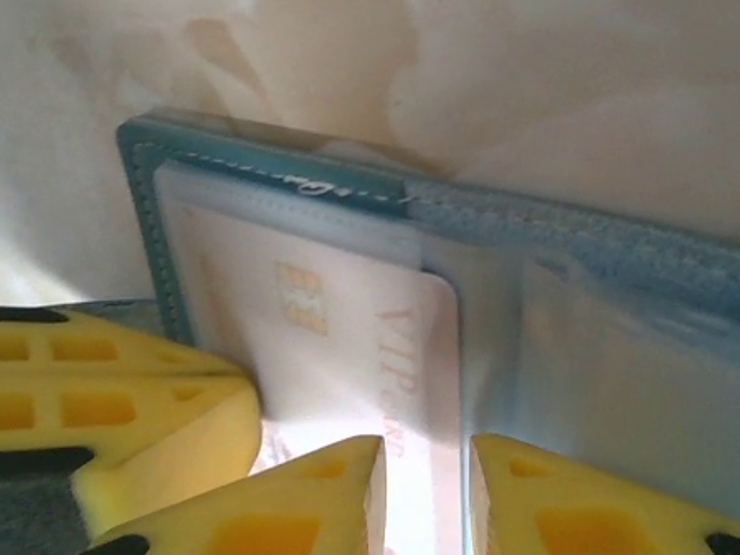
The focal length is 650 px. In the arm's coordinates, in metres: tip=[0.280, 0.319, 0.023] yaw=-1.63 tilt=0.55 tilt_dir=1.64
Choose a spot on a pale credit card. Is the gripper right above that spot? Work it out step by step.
Pale credit card: pixel (346, 336)
Where the gripper would land: (446, 442)
Gap right in the image ≈ -0.018 m
Gap up in the image ≈ 0.013 m
Image right, in the arm's axes = (cos(yaw), sin(yaw)) = (cos(-1.63), sin(-1.63)) = (-0.059, -0.998)
Image up, in the arm's axes = (-sin(yaw), cos(yaw)) = (0.998, -0.059)
Move = gap right * image right + gap up * image up = -0.018 * (-0.059, -0.998) + 0.013 * (0.998, -0.059) = (0.014, 0.017) m
Goal = tip + move = (0.280, 0.319) + (0.014, 0.017) = (0.294, 0.336) m
Distance to move = sqrt(0.014^2 + 0.017^2) = 0.022 m
Lined up (within 0.02 m)? 0.022 >= 0.02, so no
